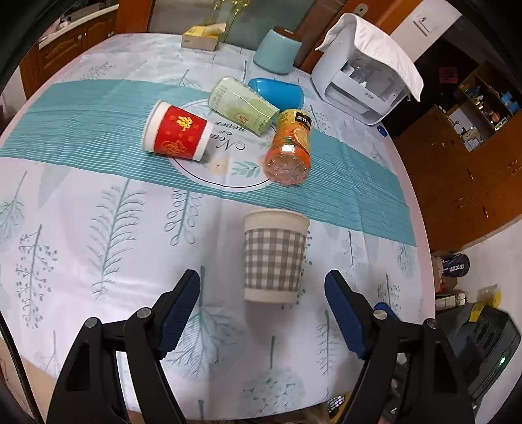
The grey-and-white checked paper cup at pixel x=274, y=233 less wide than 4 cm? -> No
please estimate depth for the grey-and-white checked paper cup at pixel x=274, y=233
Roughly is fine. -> Roughly 18 cm
